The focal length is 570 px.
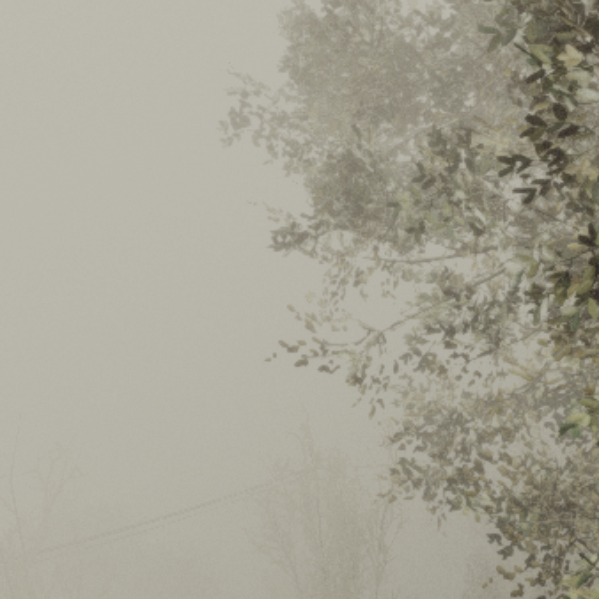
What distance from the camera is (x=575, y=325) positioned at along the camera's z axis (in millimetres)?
3923

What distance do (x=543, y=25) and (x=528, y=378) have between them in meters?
4.21

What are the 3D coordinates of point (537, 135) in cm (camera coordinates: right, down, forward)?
(158, -108, 349)

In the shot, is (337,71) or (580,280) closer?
(580,280)

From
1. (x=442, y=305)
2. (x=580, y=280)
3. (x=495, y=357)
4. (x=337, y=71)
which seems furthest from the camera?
(x=337, y=71)

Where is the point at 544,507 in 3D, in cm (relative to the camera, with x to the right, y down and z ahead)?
(366, 306, 800)

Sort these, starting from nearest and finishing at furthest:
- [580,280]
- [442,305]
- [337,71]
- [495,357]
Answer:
[580,280], [495,357], [442,305], [337,71]

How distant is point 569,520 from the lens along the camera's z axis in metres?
7.46

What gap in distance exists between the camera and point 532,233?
6.64 meters

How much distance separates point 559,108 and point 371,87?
4.83m

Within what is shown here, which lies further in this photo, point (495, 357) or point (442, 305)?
point (442, 305)

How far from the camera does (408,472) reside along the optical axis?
10.5 m

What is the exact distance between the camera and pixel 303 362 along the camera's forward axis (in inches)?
271

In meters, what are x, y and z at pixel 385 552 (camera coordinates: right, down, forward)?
(3.13, 8.65, 19.63)

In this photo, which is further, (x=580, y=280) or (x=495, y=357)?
(x=495, y=357)

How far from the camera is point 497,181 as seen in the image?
6278 millimetres
